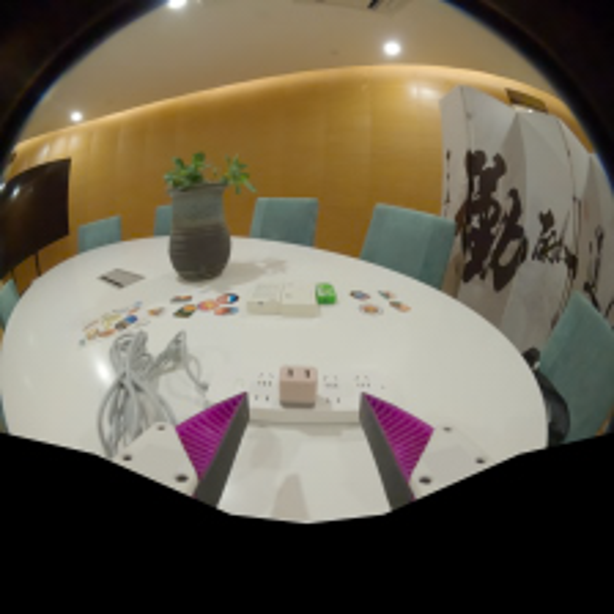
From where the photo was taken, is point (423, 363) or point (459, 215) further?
point (459, 215)

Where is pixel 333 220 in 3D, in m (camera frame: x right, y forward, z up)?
(0.284, 2.530, 0.944)

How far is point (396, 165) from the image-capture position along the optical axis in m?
1.941

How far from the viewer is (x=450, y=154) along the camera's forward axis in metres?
1.016

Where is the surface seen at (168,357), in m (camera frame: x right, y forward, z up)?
(-0.222, 0.331, -0.083)

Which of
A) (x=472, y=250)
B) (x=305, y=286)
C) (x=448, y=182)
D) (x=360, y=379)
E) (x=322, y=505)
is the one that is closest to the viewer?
(x=322, y=505)

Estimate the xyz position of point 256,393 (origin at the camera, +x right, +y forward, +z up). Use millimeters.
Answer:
(-62, 274, -106)

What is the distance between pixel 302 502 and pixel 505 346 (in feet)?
1.727

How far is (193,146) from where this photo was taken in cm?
232.8

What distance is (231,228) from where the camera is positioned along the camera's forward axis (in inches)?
112.05

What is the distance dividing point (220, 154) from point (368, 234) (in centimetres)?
239.2

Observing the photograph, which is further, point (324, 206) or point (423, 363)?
point (324, 206)

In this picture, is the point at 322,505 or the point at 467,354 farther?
the point at 467,354

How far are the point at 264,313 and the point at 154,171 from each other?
3257 millimetres

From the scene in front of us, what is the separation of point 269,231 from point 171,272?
951 mm

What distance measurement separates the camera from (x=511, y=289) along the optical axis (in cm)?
104.5

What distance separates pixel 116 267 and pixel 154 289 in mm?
457

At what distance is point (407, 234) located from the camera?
3.580 feet

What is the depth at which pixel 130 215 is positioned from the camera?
8.172 ft

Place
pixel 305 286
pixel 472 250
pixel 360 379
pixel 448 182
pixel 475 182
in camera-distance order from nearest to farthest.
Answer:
pixel 360 379, pixel 305 286, pixel 475 182, pixel 472 250, pixel 448 182

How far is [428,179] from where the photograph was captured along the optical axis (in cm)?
180.5

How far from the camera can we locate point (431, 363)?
37.1 centimetres

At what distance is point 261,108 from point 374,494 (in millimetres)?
3352
